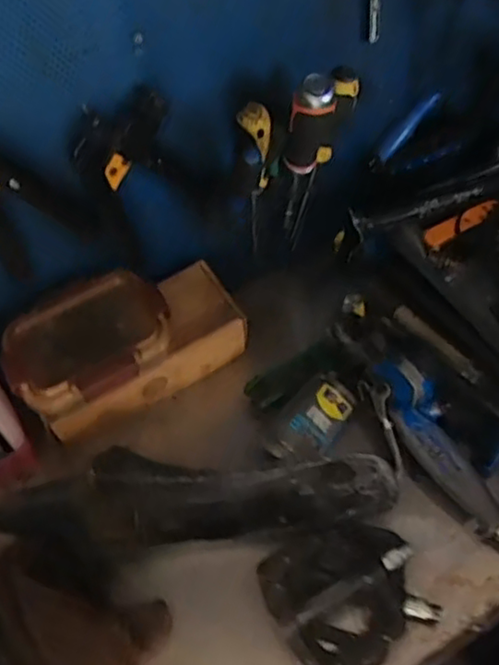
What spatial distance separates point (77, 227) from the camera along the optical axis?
0.575 metres

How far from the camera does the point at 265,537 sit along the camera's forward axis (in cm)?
60.2

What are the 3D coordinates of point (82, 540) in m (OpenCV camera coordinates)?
(-0.149, 0.185, 0.600)

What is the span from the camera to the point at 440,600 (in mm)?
563

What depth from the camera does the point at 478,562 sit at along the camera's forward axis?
58.4 cm

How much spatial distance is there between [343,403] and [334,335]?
0.074 metres

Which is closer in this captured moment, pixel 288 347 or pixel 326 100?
pixel 326 100

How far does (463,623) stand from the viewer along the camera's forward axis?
552 mm

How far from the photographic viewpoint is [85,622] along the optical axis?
1.645 feet

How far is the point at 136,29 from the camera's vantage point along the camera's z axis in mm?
493

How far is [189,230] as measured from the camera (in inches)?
25.66

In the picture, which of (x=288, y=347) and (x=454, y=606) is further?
(x=288, y=347)

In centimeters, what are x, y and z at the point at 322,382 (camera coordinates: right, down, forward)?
(7.1, 4.8, 65.6)

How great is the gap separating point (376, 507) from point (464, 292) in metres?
0.240

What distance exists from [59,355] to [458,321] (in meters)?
0.394

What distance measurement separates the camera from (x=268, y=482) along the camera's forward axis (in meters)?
0.614

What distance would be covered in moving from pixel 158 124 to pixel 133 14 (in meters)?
0.093

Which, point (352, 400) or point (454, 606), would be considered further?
point (352, 400)

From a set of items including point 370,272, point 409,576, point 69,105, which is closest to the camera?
point 69,105

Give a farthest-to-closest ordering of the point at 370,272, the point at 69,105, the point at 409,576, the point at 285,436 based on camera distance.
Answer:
1. the point at 370,272
2. the point at 285,436
3. the point at 409,576
4. the point at 69,105

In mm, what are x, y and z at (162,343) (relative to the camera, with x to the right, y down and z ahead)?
(-79, 10, 609)

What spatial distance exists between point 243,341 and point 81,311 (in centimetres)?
17.5

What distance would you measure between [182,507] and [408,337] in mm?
287
